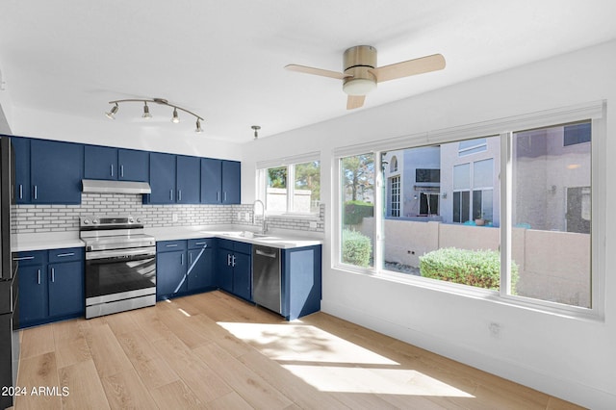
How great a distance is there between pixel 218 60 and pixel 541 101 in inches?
95.3

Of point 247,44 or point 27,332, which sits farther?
point 27,332

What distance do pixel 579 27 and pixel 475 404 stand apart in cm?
251

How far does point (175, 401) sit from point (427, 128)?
3.05 m

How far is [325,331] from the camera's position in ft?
11.1

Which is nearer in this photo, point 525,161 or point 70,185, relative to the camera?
point 525,161

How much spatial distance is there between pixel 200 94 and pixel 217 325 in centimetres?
247

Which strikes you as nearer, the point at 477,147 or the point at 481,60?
the point at 481,60

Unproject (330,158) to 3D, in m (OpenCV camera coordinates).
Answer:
(0.28, -0.59, 3.96)

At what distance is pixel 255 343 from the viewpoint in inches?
122

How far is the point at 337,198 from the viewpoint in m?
3.94

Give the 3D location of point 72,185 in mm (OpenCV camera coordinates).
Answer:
(-2952, -247, 3949)

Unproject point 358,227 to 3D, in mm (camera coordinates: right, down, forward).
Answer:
(604, 270, 3766)

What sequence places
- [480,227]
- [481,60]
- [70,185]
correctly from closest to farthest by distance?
[481,60] → [480,227] → [70,185]

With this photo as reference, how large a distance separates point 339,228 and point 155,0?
2884mm

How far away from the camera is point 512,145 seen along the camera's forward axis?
257 centimetres

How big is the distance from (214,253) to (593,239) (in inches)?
172

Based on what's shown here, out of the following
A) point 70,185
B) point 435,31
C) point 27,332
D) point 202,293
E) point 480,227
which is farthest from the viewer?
point 202,293

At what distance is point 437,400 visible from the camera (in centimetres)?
222

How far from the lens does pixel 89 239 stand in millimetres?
3906

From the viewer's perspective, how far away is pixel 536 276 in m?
2.47

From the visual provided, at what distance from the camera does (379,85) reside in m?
2.80

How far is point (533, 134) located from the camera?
2.46 meters
